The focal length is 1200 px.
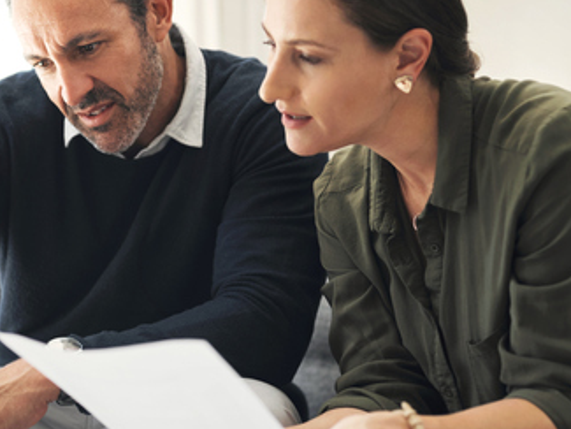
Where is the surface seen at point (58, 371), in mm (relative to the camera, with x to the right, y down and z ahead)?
(-154, 107, 803)

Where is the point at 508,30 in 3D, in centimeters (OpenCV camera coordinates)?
(70, -58, 389)

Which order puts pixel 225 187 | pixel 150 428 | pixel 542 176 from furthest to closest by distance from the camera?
pixel 225 187 → pixel 542 176 → pixel 150 428

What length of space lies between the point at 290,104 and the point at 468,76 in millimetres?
201

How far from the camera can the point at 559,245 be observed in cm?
120

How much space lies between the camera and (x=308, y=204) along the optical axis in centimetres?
160

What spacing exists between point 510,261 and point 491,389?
147 mm

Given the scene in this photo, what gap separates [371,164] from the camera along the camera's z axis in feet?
4.65

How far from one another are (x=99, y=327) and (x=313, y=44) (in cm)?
56

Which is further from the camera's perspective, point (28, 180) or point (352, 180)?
point (28, 180)

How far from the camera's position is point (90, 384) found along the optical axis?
0.81m

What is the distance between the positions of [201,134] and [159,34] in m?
0.17

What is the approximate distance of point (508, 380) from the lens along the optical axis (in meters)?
1.21

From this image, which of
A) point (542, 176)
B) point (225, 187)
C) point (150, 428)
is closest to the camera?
point (150, 428)

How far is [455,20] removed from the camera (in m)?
1.35

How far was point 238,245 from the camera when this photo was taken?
5.08 feet

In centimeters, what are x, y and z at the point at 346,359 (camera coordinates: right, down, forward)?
(7, 17, 143)

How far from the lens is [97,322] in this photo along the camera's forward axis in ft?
5.41

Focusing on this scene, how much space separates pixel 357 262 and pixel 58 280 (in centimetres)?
50

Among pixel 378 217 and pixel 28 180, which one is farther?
pixel 28 180

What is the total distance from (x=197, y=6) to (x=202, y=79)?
5.56 ft

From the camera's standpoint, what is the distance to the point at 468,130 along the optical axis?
51.7 inches
